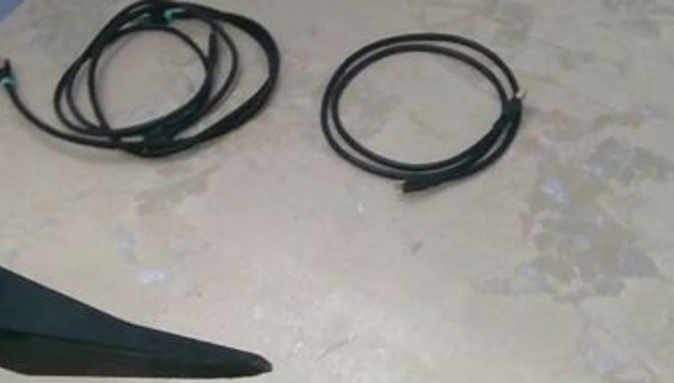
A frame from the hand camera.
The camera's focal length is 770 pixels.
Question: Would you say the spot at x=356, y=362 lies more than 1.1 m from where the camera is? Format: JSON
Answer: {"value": false}

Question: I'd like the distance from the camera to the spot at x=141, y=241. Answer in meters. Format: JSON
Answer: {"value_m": 0.576}

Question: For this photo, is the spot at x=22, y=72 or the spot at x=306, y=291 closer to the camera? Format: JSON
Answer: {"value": "spot at x=306, y=291"}

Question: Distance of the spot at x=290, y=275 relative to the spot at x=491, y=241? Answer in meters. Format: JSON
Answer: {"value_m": 0.143}

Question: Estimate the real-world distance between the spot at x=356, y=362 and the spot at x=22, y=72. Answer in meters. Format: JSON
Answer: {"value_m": 0.421}

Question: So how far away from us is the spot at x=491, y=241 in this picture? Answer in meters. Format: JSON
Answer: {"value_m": 0.550}

